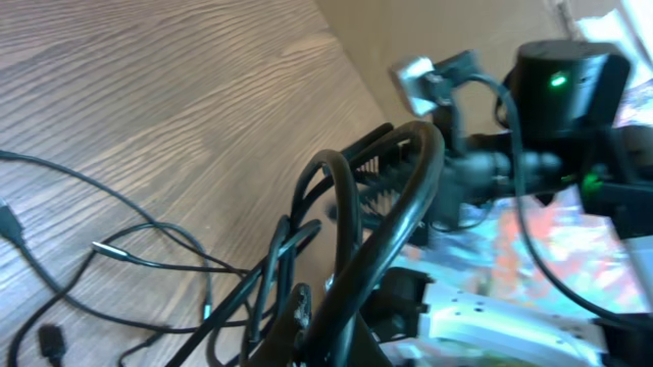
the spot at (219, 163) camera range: 0.470 m
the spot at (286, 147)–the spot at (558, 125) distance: 0.418 m
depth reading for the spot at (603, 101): 0.237 m
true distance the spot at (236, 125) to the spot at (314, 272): 0.266 m
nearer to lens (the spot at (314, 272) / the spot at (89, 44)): the spot at (89, 44)
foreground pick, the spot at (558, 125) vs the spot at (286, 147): the spot at (558, 125)
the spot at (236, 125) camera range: 0.511 m
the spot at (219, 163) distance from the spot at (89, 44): 0.203 m
